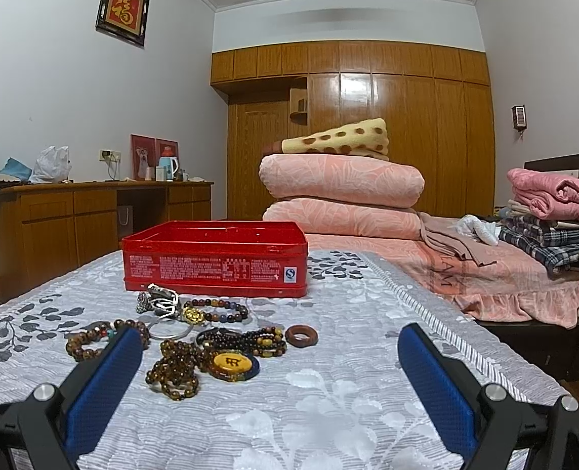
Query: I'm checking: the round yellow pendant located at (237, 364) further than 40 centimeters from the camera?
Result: No
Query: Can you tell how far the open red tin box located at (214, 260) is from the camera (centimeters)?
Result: 37.1
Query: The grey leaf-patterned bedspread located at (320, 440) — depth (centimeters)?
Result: 14.4
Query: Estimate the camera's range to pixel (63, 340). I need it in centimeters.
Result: 21.8
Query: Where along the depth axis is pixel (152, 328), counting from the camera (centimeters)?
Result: 27.4
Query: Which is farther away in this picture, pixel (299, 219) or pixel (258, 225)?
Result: pixel (299, 219)
